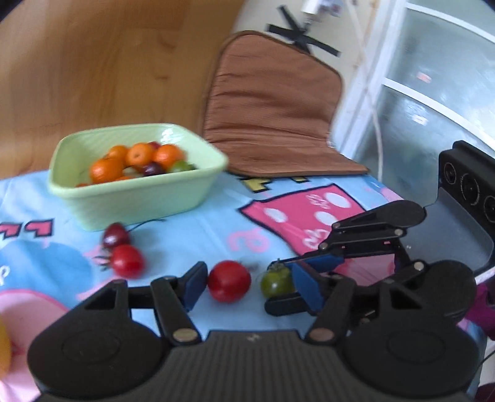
Prompt: When a scanner sweeps this picture from top to bottom, does it reach the red tomato seen at [229, 281] later than the large orange seen at [169, 154]?
Response: yes

Prompt: If y increases upward from the bottom of the image, is the y of the large orange seen at [169, 154] minus the y of the red tomato seen at [229, 281] negative or positive?
Response: positive

Prompt: In a depth visualization where nearer surfaces are drawn brighter, which would appear darker, the large orange seen at [169, 154] or the red tomato seen at [229, 281]?
Response: the large orange

